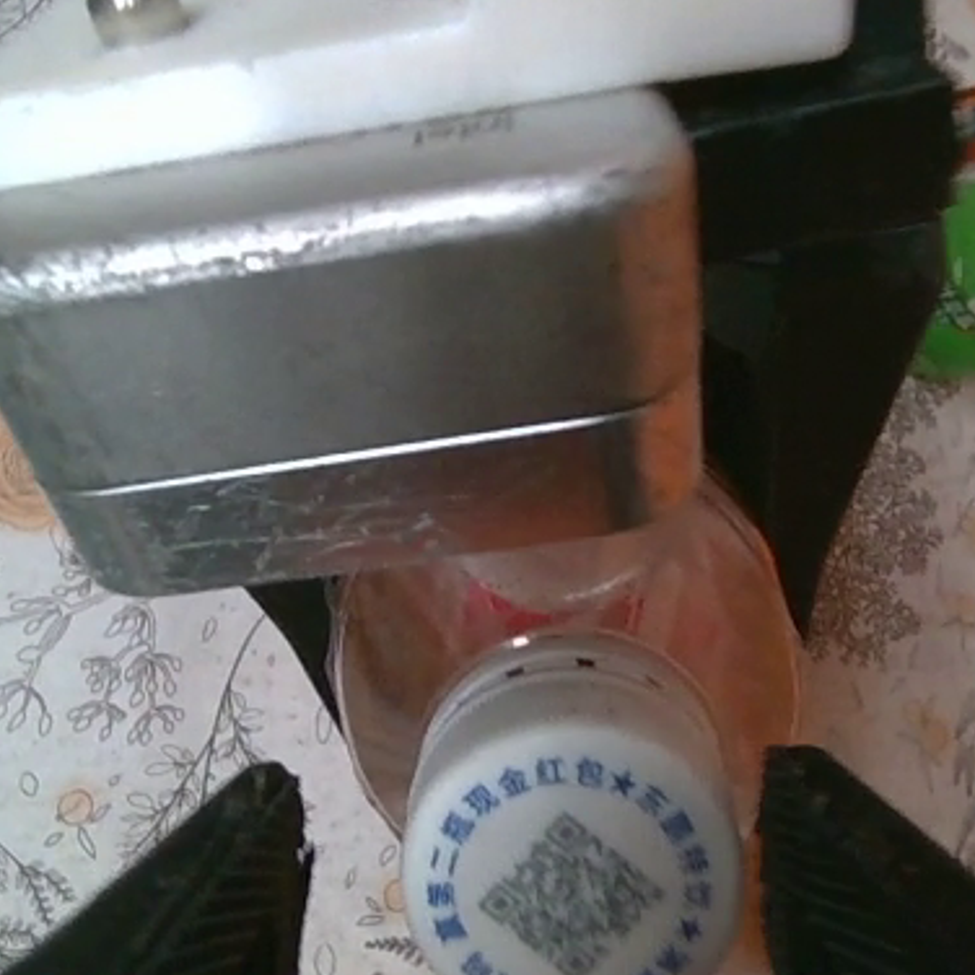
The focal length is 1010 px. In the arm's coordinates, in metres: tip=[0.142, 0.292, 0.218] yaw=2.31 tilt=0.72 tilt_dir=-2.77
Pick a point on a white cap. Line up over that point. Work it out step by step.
White cap: at (571, 844)
Where the gripper would land: (535, 801)
Error right in the picture ≈ -0.003 m
Error up in the picture ≈ -0.002 m
Picture right, in the arm's axes = (cos(yaw), sin(yaw)) = (cos(2.31), sin(2.31)) = (-0.674, 0.739)
Picture up, in the arm's axes = (-sin(yaw), cos(yaw)) = (-0.739, -0.674)
Move = error right · picture right + error up · picture up = -0.003 · (-0.674, 0.739) + (-0.002) · (-0.739, -0.674) = (0.004, -0.001) m
New position = tip + move = (0.142, 0.292) + (0.004, -0.001) = (0.146, 0.291) m
Length of the move = √(0.004² + (-0.001)²) = 0.004 m
Lined up before the move (within 0.02 m)? 0.004 < 0.02, so yes
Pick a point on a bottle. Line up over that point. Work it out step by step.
Bottle: at (566, 711)
Where the gripper would land: (535, 801)
Error right in the picture ≈ -0.003 m
Error up in the picture ≈ 0.009 m
Picture right, in the arm's axes = (cos(yaw), sin(yaw)) = (cos(2.31), sin(2.31)) = (-0.674, 0.739)
Picture up, in the arm's axes = (-sin(yaw), cos(yaw)) = (-0.739, -0.674)
Move = error right · picture right + error up · picture up = -0.003 · (-0.674, 0.739) + 0.009 · (-0.739, -0.674) = (-0.005, -0.008) m
New position = tip + move = (0.142, 0.292) + (-0.005, -0.008) = (0.137, 0.284) m
Length of the move = √((-0.005)² + (-0.008)²) = 0.009 m
Lined up before the move (within 0.02 m)? 0.009 < 0.02, so yes
